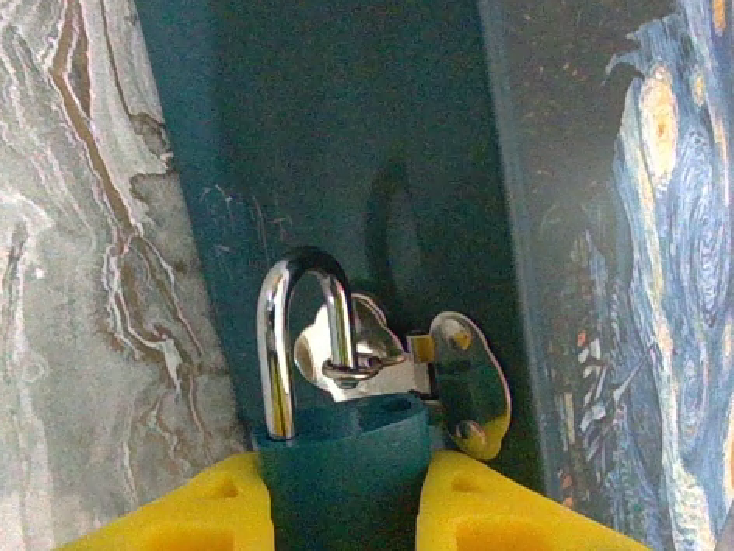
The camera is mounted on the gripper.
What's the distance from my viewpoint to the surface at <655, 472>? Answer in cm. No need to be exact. 12 cm
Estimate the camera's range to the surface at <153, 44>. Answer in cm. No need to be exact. 11 cm
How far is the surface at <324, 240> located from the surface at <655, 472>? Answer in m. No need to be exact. 0.08 m
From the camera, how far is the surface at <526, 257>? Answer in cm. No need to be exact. 8 cm
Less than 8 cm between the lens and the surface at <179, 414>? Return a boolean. false
